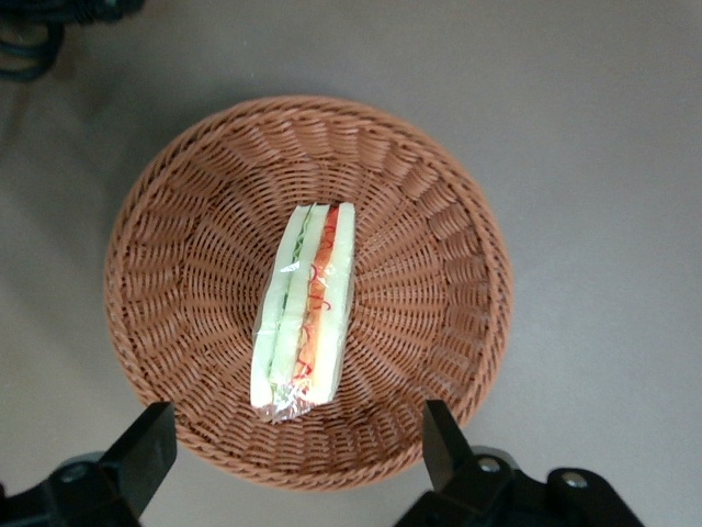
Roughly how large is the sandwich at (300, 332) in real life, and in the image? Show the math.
True span ≈ 15.3 cm
Edges: (287, 420), (319, 205)
Apparent span = √((319 - 287)² + (420 - 205)²) = 217 px
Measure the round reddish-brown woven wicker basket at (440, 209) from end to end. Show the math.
True span ≈ 29.6 cm
Edges: (104, 293), (511, 293)
Apparent span = 511 - 104 = 407 px
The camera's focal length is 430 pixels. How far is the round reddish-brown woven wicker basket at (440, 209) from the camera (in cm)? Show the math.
Distance = focal length × true span / apparent span = 430 × 29.6 / 407 = 31.3 cm
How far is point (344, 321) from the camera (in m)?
0.281
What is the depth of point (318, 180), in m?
0.334
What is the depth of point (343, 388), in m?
0.363
